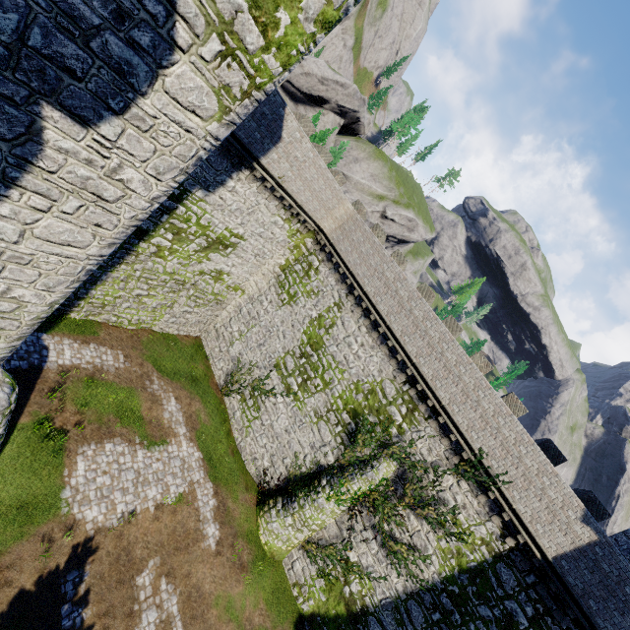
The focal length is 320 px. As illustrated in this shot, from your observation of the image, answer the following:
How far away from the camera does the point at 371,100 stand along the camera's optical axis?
69.9 m

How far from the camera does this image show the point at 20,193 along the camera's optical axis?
17.0 feet

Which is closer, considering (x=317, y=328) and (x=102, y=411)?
(x=102, y=411)

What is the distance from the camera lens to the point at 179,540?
15.4 meters

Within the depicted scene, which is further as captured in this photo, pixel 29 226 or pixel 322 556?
pixel 322 556

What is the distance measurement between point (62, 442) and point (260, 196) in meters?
15.3

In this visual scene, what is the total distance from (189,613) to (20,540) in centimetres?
785

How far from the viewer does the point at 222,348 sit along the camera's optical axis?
24.9 m

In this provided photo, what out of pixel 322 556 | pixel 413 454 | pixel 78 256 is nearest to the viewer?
pixel 78 256

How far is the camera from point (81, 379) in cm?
1551

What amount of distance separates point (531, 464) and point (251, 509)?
15.7 meters

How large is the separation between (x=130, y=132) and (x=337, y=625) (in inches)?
953

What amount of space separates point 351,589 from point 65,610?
13.6 meters

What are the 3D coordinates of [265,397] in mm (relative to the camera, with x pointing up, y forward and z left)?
(-5802, 22234, 3509)

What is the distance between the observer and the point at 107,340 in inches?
714

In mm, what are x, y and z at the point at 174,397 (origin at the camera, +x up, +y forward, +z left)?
(-5162, 19781, 8809)

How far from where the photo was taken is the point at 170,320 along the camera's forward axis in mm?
21984

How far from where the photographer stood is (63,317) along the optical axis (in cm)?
1647

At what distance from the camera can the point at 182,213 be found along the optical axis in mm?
16688

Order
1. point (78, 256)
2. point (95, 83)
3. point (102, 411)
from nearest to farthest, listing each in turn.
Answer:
point (95, 83) < point (78, 256) < point (102, 411)

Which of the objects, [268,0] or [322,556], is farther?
[322,556]

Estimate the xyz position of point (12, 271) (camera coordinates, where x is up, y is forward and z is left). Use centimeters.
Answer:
(86, 618, 593)

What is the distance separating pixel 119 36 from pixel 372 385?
18197 mm
